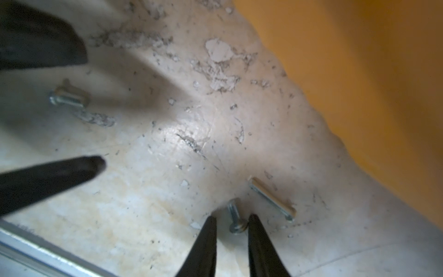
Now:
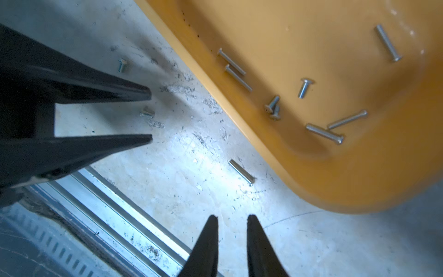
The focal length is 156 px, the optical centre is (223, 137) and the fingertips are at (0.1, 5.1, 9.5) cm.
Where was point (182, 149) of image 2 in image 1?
[158, 164]
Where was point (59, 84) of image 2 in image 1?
out of view
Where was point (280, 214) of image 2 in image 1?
[331, 252]
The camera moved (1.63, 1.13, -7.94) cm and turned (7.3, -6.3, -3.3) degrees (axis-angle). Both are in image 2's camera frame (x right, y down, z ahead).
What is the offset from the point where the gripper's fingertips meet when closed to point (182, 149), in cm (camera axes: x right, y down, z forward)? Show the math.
Match in image 1: (158, 164)
Lens distortion: small
Corrected for the turn = (158, 164) rotated by (-7.3, 6.3, 3.3) degrees = (174, 180)
Parallax in y = 180 − 149 = 31 px
Pixels from centre = 180 − 137 = 43 px
Depth = (focal length × move down − pixels from centre × move ahead) ÷ parallax = (156 × 1.13 − 43 × (-7.94)) ÷ 31 = (176.28 − (-341.42)) ÷ 31 = 517.7 ÷ 31 = 16.7 cm
Right of the camera = (x − centre x) × depth ÷ focal length = (182 − 223) × 16.7 ÷ 156 = -4.4 cm
Down from the camera = (y − centre y) × depth ÷ focal length = (149 − 137) × 16.7 ÷ 156 = 1.3 cm
Offset = (right, down, depth) − fingertips = (-4.4, 1.3, 16.7) − (0.1, 5.1, 9.5) = (-4.5, -3.8, 7.2) cm
Between the fingers? no
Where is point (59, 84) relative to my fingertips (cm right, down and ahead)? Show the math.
Match in image 1: out of view, so can't triangulate
Depth by eye ≈ 11.3 cm
Right of the camera ≈ -12.0 cm
Down from the camera ≈ -3.6 cm
Offset = (right, down, depth) − fingertips = (-12.0, -3.6, 11.3) − (0.1, 5.1, 9.5) = (-12.1, -8.7, 1.8) cm
Between the fingers? no
